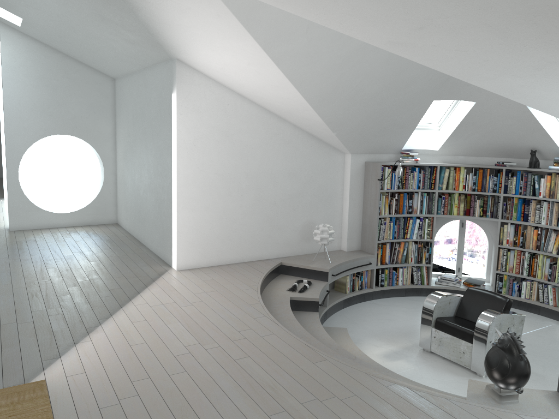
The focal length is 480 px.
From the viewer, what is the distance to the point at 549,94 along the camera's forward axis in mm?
3170

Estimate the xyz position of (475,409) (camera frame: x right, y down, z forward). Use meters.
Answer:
(1.30, 1.42, 3.21)

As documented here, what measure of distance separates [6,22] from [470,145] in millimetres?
7359

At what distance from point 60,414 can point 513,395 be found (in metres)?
3.16

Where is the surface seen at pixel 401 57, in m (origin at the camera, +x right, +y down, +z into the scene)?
(1.28, -1.45, 5.09)

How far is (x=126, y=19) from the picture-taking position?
5.07 metres

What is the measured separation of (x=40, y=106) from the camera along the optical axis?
808cm

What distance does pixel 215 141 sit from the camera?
615 cm

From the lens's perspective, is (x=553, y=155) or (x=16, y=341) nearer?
(x=16, y=341)

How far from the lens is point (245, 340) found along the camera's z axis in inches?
164

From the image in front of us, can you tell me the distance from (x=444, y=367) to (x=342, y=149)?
10.6ft

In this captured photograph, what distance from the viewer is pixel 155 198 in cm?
676

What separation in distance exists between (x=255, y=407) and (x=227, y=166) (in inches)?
143

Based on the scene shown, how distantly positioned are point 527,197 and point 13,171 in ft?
26.2

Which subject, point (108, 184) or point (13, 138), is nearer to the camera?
point (13, 138)

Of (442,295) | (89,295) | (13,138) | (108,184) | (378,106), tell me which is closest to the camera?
(89,295)

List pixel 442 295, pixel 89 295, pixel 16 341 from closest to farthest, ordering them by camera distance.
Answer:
pixel 16 341, pixel 89 295, pixel 442 295

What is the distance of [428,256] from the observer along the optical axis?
7.42 m

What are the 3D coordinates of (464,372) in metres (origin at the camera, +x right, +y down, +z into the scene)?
(1.96, 1.88, 5.13)

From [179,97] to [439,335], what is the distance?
161 inches

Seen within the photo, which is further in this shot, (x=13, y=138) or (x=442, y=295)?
(x=13, y=138)

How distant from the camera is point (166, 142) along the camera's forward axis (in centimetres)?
624

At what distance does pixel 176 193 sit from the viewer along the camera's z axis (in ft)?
19.7
